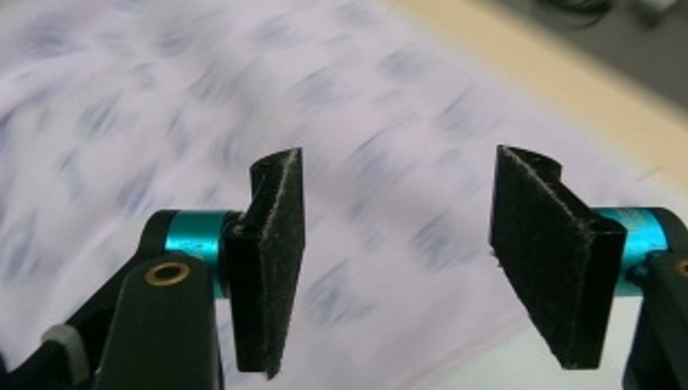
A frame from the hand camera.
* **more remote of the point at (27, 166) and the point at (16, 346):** the point at (27, 166)
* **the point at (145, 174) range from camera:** 0.28m
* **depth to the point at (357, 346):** 0.23m
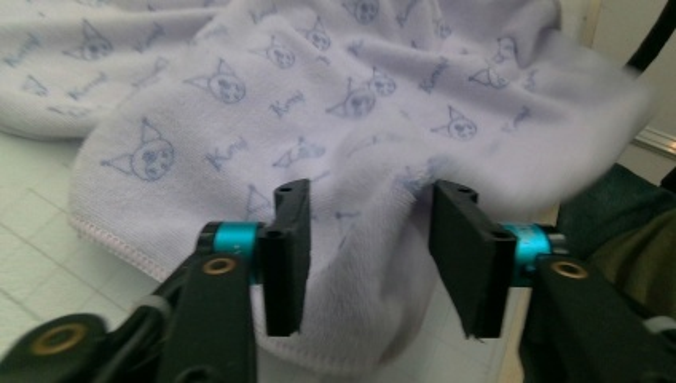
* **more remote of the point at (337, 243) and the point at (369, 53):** the point at (369, 53)
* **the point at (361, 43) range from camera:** 0.23m
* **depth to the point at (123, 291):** 0.15m
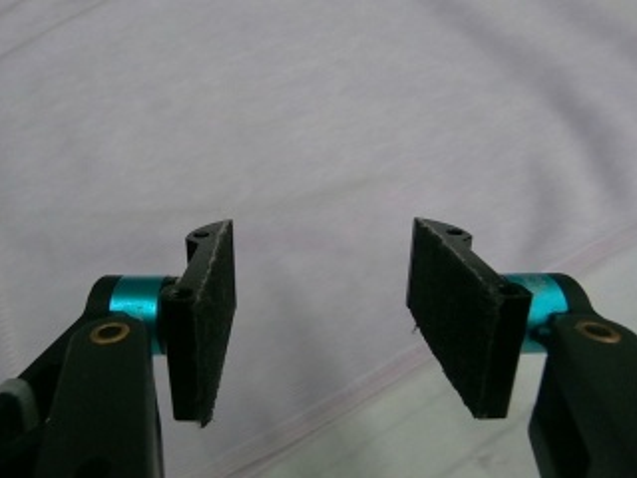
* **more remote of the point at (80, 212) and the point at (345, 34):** the point at (345, 34)
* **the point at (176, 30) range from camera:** 0.26m
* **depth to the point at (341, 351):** 0.16m
